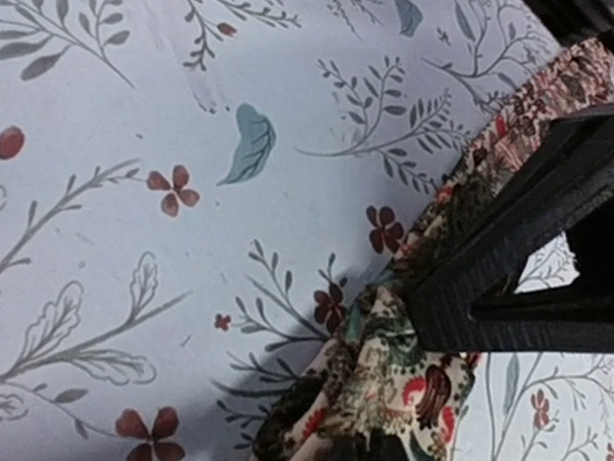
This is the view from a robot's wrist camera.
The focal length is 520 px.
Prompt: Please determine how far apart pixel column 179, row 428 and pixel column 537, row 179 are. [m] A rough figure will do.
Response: 0.11 m

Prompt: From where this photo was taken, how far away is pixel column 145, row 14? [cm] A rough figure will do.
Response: 13 cm

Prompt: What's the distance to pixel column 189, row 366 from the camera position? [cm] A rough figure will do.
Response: 10 cm

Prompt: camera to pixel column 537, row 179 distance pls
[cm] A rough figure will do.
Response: 13 cm

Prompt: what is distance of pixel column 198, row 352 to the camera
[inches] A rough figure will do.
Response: 4 in

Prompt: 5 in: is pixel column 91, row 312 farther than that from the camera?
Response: no

